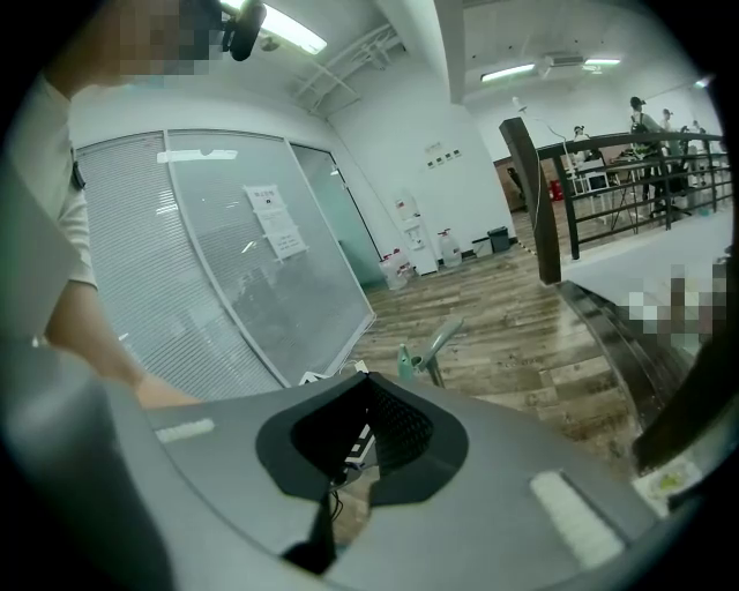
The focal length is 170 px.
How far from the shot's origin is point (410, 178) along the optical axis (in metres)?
2.340

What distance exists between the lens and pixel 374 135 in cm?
221.8

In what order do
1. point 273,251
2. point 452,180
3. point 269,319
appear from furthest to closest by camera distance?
point 452,180 → point 273,251 → point 269,319

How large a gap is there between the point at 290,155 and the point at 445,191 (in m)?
2.102

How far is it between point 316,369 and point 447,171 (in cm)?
293.7

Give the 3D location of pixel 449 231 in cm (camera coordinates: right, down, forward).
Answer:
(121.9, -86.3, 241.1)

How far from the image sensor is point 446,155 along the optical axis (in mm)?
1996

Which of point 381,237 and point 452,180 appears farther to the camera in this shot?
point 381,237

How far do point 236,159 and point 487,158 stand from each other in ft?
9.682

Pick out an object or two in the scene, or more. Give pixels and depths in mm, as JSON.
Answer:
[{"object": "broom", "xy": [441, 338], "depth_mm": 265}]

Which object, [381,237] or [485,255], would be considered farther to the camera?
[381,237]

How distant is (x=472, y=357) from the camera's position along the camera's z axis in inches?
37.34

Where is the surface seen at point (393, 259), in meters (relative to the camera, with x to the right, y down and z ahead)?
(0.385, -0.467, 2.698)

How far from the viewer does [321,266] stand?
1676 millimetres

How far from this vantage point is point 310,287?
151.0 cm

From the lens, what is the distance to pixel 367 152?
2.389 metres

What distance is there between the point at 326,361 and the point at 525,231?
11.782 ft

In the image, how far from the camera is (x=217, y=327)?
846 millimetres
